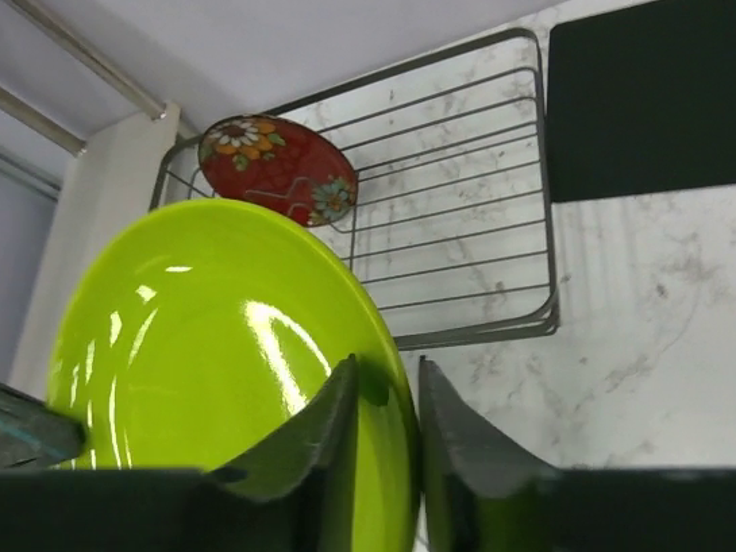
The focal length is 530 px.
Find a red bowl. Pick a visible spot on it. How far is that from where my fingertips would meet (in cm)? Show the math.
Where the fingertips would meet: at (389, 372), depth ≈ 14.9 cm
Red bowl: at (277, 169), depth ≈ 53.0 cm
Ahead = object depth - fingertip depth = 53.0 - 14.9 = 38.1 cm
Right of the fingertips ≈ -11.7 cm
Down from the fingertips ≈ -15.0 cm
Distance = √(ahead² + right² + down²) = √(38.1² + (-11.7)² + (-15.0)²) = 42.6 cm
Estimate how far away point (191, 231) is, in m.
0.170
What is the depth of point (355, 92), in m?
0.646
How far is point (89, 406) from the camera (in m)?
0.195
